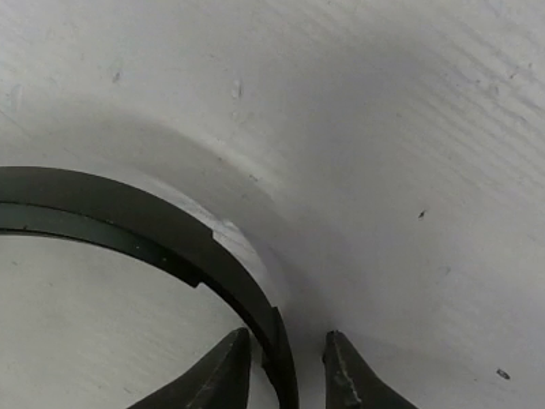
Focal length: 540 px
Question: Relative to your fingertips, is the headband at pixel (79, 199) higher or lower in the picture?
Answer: Higher

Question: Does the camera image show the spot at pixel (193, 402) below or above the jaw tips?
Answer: Below

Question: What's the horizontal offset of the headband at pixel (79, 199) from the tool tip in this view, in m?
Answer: Left by 0.04 meters

